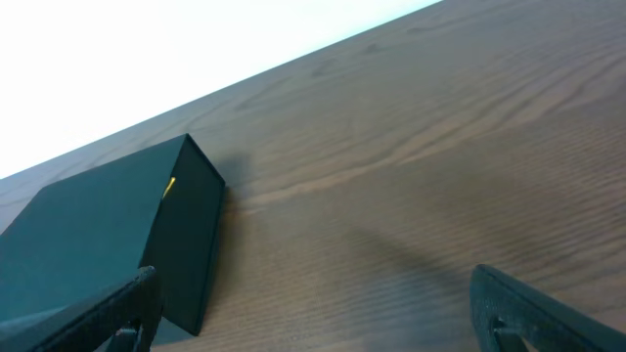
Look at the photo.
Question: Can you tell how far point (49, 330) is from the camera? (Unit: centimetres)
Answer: 6.2 cm.

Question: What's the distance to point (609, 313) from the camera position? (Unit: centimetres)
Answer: Maybe 17.8 cm.

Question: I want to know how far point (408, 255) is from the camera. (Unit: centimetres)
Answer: It's about 24.5 cm away.

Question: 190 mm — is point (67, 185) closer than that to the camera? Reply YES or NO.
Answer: NO

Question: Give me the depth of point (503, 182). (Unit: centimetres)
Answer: I'd say 26.0 cm.

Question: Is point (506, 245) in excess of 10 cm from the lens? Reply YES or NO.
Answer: YES

